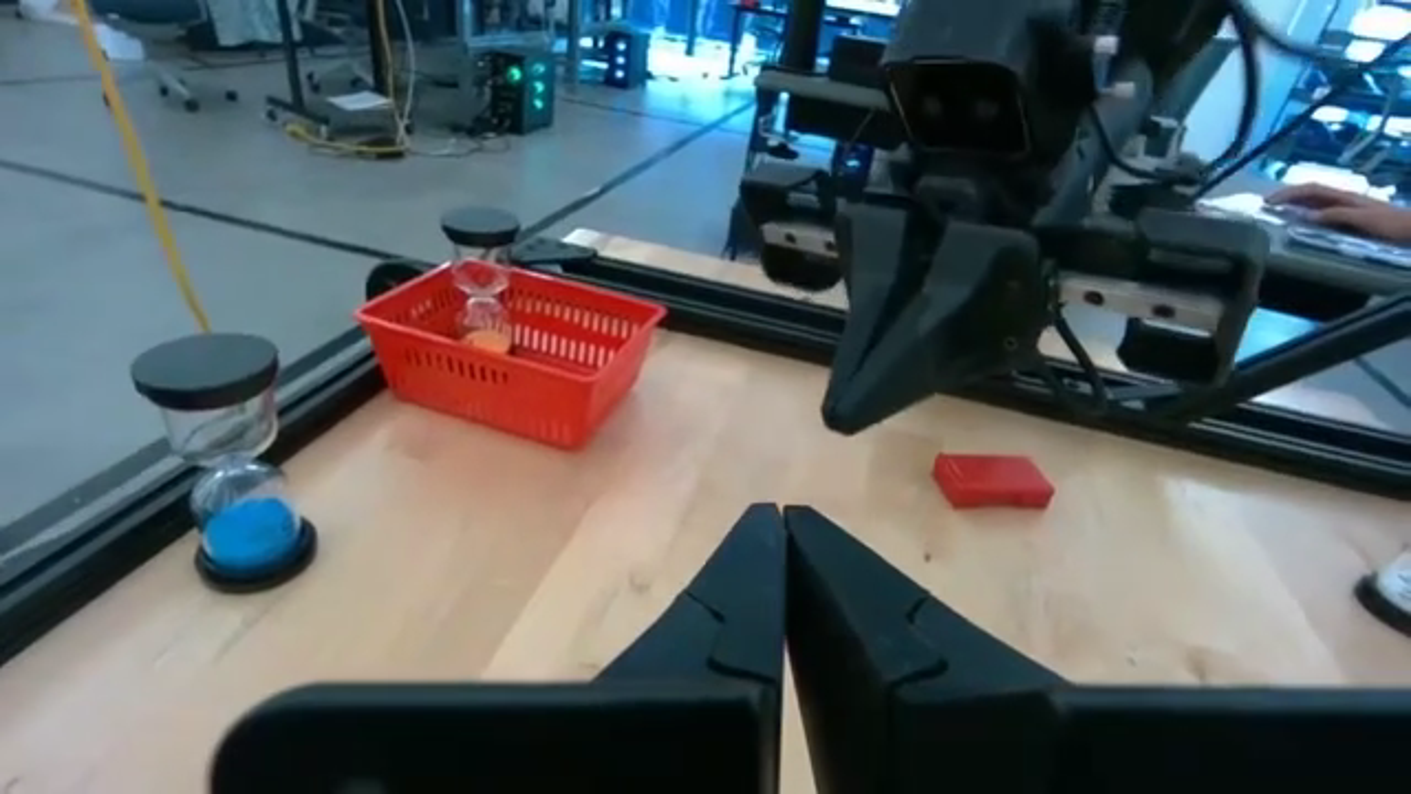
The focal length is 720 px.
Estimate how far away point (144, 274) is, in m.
2.211
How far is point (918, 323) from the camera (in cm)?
23.1
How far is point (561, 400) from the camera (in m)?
0.390
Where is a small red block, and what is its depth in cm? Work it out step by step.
Position in the image: (986, 481)
Endpoints: (938, 481), (1048, 481)
Size in the image = 1048 - 938 = 110 px
Real size ~ 6.6 cm
Distance from the camera = focal length * real size / size in the image = 720 * 6.6 / 110 = 43.2 cm
